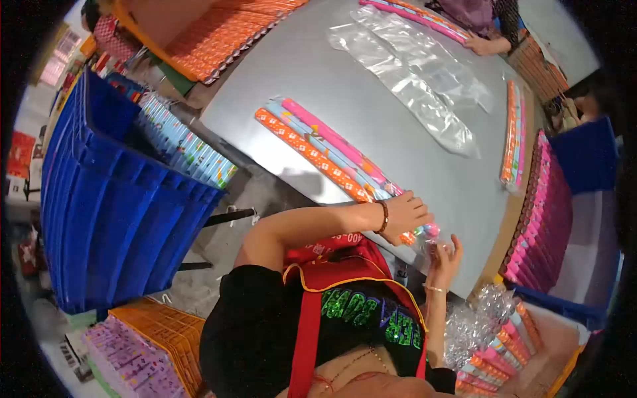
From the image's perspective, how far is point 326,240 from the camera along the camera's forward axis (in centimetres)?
52.2

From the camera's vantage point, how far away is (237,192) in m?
1.06

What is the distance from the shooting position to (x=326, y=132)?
1.413 ft

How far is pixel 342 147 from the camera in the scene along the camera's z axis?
0.42 metres

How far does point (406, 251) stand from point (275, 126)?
0.42 meters

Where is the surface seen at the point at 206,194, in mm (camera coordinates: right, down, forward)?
(-279, -18, 452)

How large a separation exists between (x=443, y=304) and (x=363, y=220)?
24.6cm

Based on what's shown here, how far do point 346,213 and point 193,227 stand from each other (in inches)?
16.37

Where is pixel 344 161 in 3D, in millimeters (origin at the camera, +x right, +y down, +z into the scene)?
(54, -83, 418)

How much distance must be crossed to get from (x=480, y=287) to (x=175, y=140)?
1027mm

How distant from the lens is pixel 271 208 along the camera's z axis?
3.341 ft

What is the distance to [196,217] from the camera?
18.55 inches

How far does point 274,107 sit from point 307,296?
1.379ft

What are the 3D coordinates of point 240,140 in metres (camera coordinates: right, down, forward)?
(-0.641, -0.499, 1.525)

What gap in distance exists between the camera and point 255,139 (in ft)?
4.54

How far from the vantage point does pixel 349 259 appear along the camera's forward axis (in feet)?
1.64

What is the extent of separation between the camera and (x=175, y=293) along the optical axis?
101.1 centimetres
